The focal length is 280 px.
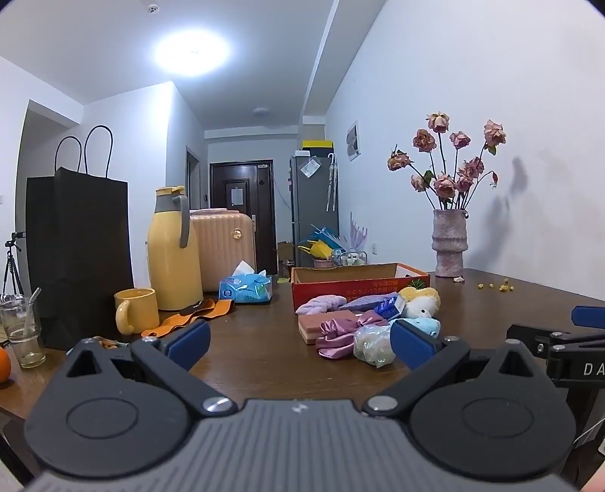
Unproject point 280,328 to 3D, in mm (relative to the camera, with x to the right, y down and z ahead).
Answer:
(-43, 150, 547)

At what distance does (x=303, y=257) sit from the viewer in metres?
3.571

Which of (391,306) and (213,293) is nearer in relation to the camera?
(391,306)

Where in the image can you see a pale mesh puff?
[373, 344]

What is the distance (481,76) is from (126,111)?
11.647ft

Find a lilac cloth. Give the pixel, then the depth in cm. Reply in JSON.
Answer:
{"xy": [321, 303], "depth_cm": 56.1}

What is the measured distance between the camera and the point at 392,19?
1.392 meters

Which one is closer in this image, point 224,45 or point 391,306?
point 391,306

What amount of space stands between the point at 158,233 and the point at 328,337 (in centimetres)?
49.0

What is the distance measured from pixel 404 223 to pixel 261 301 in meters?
1.338

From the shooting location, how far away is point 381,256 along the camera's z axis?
7.168 feet

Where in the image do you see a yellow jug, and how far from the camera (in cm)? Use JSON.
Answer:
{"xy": [174, 250], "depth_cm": 64.7}

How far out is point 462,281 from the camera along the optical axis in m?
0.831

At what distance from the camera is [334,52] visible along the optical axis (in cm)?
222.2

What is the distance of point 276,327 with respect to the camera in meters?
0.554

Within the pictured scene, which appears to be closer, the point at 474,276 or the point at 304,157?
the point at 474,276

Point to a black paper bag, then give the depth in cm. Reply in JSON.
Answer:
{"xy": [79, 257], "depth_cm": 40.1}

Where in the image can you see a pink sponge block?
[320, 326]

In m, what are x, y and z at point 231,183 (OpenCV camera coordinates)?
(-1.319, -1.290, 5.069)

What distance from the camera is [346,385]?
1.077 feet

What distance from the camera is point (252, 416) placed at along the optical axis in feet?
0.176

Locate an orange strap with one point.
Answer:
[189, 316]

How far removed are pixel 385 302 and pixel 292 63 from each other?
309.5cm
